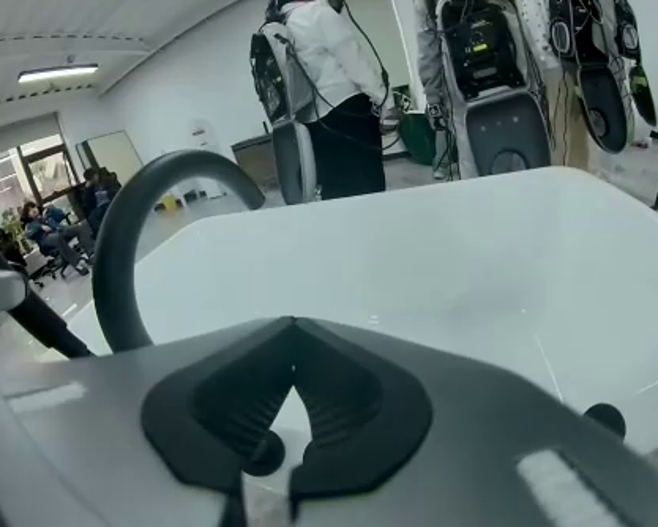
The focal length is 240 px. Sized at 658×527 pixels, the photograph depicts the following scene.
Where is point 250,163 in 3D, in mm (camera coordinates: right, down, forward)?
(-982, -1231, 2680)

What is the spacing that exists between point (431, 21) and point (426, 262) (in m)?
0.905

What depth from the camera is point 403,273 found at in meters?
0.795

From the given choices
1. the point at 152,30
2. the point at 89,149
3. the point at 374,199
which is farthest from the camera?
the point at 89,149

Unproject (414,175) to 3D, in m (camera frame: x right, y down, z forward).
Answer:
(0.889, -0.855, 2.281)

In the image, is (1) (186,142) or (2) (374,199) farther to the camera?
(1) (186,142)

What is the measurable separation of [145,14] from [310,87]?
3.171 m

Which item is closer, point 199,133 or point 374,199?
point 374,199

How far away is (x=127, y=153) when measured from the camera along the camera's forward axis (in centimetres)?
305.7

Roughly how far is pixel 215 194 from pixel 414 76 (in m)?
3.300

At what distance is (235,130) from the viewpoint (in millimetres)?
2865

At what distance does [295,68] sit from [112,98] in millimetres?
4734

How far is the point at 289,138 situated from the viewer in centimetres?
85.0

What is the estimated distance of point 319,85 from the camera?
2.366 feet

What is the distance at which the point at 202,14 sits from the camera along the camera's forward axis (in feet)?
5.705

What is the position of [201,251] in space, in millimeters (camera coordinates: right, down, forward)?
(-519, -31, 899)

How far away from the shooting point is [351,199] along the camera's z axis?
73.4 centimetres

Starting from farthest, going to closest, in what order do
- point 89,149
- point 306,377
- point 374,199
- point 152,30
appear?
point 89,149 > point 152,30 > point 374,199 > point 306,377

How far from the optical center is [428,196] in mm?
673

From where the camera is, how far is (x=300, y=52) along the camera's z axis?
645mm

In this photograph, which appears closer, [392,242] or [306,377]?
[306,377]

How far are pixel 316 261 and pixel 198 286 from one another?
48.4 centimetres

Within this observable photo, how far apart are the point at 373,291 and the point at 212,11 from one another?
370.1cm
